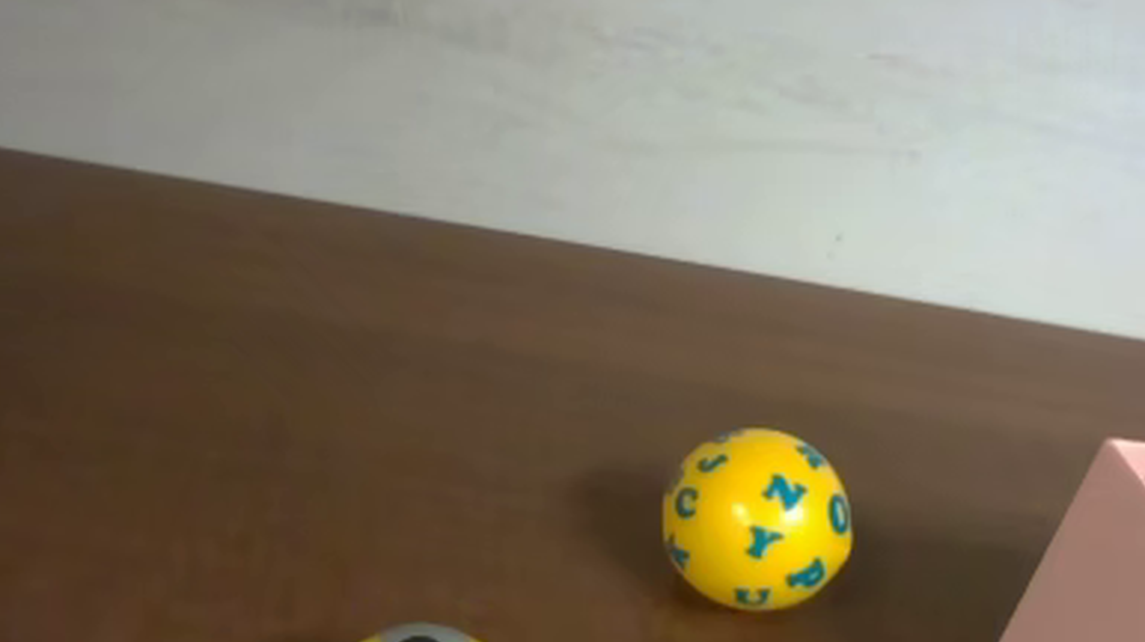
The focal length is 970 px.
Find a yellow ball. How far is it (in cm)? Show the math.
Position in the image: (756, 515)
Opposite edges: (664, 520), (849, 520)
Size in the image = 849 − 664 = 185 px
Physical size ≈ 6.3 cm
Distance = focal length × physical size / size in the image = 970 × 6.3 / 185 = 33.0 cm
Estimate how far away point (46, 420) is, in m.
0.388
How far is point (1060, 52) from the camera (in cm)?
55.0
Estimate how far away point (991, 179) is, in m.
0.587
